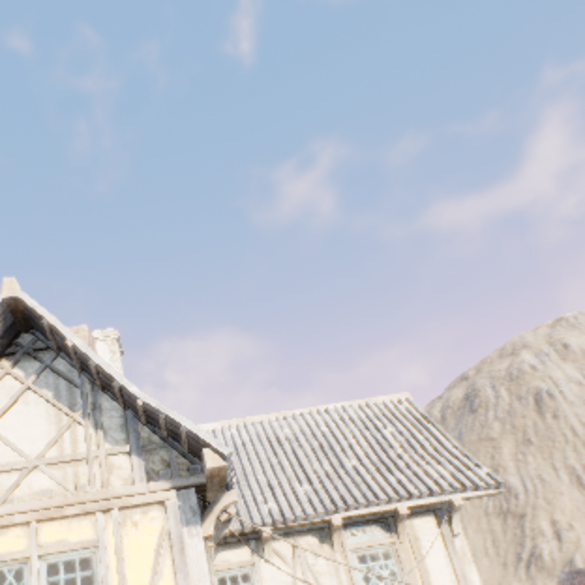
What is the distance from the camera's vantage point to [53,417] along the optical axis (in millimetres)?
7649

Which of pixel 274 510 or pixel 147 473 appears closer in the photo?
pixel 147 473

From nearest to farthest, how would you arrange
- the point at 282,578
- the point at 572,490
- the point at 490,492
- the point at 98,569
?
the point at 98,569, the point at 282,578, the point at 490,492, the point at 572,490

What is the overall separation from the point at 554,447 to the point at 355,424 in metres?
65.1

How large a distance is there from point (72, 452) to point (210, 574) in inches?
95.6

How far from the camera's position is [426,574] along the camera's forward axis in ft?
33.0

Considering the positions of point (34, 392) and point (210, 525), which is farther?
point (34, 392)

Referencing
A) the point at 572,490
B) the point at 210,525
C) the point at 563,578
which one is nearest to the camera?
the point at 210,525

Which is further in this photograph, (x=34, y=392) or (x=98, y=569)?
(x=34, y=392)

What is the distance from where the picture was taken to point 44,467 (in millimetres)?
7168

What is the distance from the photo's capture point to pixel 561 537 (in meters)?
55.8

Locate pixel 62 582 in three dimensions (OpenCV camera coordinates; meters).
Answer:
(-2.76, 3.53, 6.42)

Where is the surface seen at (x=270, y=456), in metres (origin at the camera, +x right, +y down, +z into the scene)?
(-0.45, 3.40, 11.92)

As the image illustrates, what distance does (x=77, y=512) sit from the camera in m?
6.90

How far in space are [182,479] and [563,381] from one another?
274 ft

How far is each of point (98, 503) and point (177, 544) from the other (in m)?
1.15

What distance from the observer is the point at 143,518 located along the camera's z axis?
7.03 meters

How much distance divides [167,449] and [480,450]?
7694 cm

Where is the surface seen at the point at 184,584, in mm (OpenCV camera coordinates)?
(-1266, 3519, 6589)

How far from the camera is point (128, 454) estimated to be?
24.5 feet

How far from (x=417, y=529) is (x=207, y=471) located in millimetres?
5324

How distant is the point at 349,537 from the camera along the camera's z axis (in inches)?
403

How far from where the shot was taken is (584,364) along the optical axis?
8473cm
